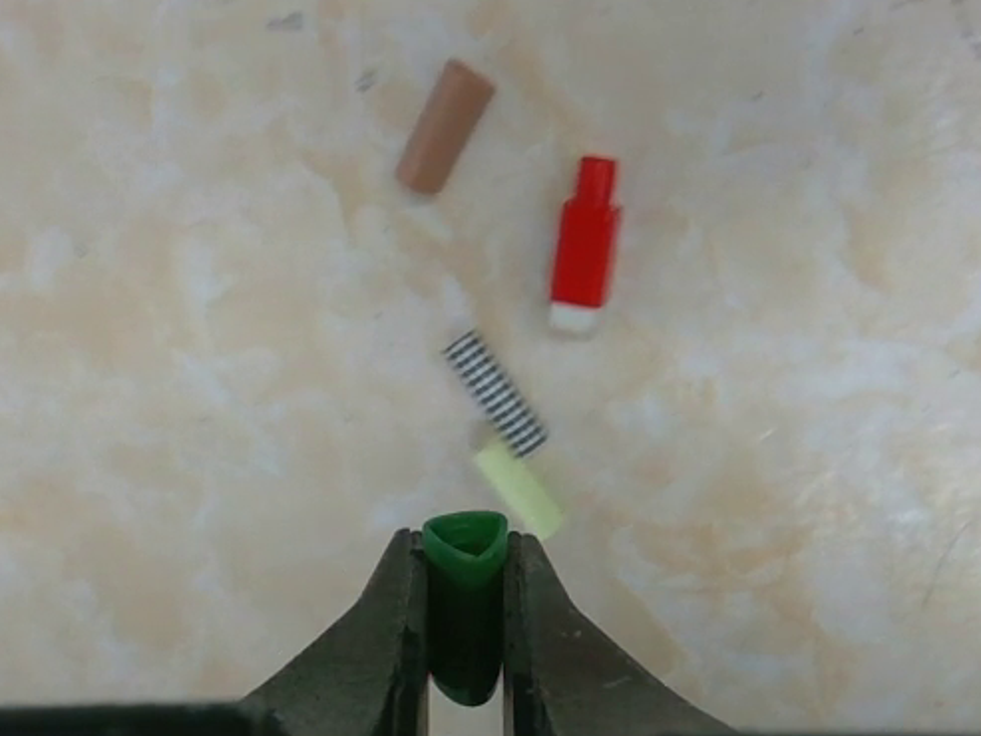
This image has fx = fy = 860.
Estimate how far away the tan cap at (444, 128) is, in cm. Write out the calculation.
Actual span ~ 3.0 cm
Opposite edges: (414, 189), (473, 72)
Span in pixels = sqrt((473 - 414)**2 + (189 - 72)**2) = 131 px
Distance from the camera = focal length * actual span / span in pixels = 860 * 3.0 / 131 = 19.7 cm
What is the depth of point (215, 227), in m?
0.24
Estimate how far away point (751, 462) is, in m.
0.21
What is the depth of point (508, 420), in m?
0.23
